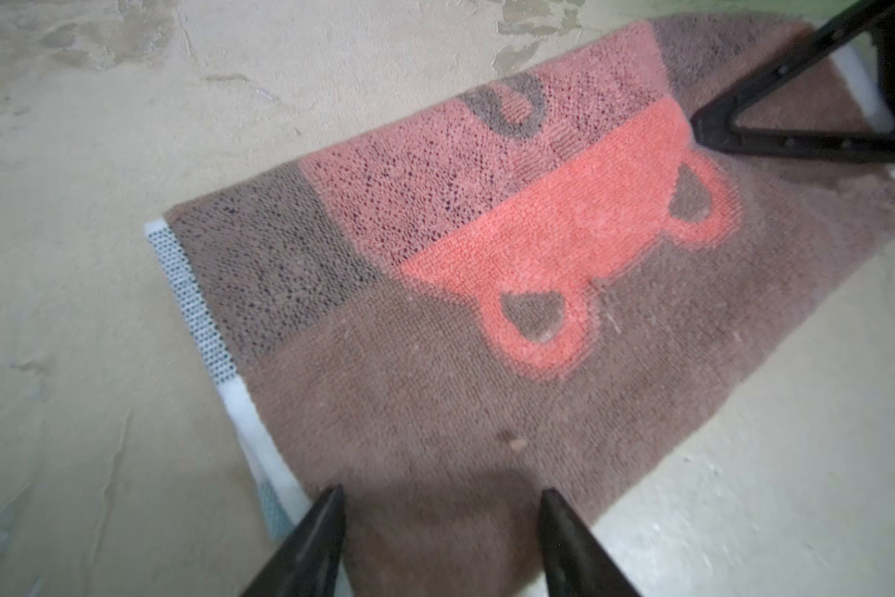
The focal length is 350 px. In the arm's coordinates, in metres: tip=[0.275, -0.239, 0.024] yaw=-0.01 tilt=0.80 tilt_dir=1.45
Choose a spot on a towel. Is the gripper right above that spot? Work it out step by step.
Towel: pixel (484, 298)
Going straight down, the gripper lands at: (438, 473)
Offset right in the picture: about 0.016 m
Offset up in the picture: about 0.049 m
Picture right, in the arm's axes = (cos(yaw), sin(yaw)) = (cos(-0.01), sin(-0.01)) = (1.000, -0.010)
Picture up, in the arm's axes = (-sin(yaw), cos(yaw)) = (0.010, 1.000)
Move = offset right * picture right + offset up * picture up = 0.016 * (1.000, -0.010) + 0.049 * (0.010, 1.000) = (0.016, 0.049) m
Goal = tip + move = (0.275, -0.239) + (0.016, 0.049) = (0.291, -0.190) m
Distance to move = sqrt(0.016^2 + 0.049^2) = 0.052 m
Lined up (within 0.02 m)? 0.052 >= 0.02, so no
